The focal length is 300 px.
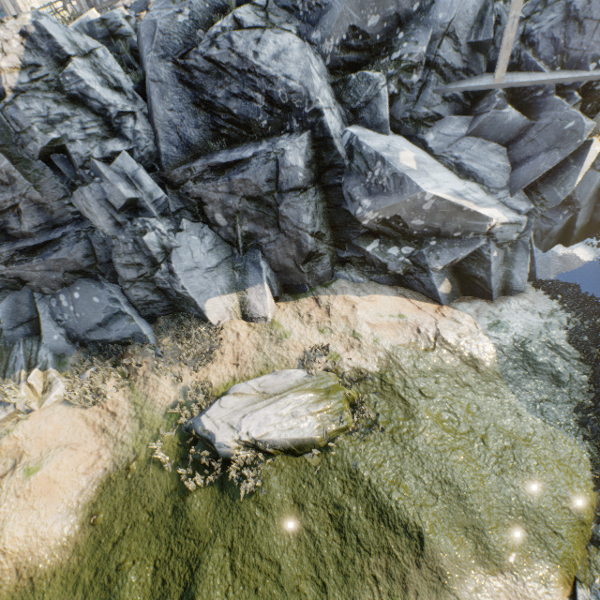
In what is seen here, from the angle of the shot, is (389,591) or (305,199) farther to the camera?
(305,199)

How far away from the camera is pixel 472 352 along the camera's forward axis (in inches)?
351

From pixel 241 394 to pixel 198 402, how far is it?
1233 mm

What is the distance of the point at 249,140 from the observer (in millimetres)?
8984

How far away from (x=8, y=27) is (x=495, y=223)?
46.9ft

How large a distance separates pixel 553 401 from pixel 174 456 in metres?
10.0

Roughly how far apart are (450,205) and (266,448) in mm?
8445

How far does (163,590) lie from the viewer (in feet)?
18.9

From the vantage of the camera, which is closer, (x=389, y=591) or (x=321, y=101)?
(x=389, y=591)

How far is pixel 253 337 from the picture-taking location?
30.3 ft

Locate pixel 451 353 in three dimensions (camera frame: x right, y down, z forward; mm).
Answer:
(4522, 1610, 8961)

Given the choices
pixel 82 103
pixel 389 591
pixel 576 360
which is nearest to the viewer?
pixel 389 591

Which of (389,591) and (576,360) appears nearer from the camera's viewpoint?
(389,591)

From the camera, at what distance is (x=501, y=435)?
727 cm

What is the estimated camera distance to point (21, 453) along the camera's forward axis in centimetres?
723

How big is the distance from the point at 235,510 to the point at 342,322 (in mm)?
5578

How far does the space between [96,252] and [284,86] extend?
23.8ft

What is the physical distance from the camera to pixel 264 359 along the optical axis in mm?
8758

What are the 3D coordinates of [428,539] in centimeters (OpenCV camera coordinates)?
(251, 466, 583)

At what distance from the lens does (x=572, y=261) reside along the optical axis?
12961 millimetres

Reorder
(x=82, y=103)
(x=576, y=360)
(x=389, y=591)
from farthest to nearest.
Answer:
(x=576, y=360) → (x=82, y=103) → (x=389, y=591)

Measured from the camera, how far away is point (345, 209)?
31.9 feet

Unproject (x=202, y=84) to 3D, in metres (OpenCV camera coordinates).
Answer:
(-2.73, -6.06, 8.45)
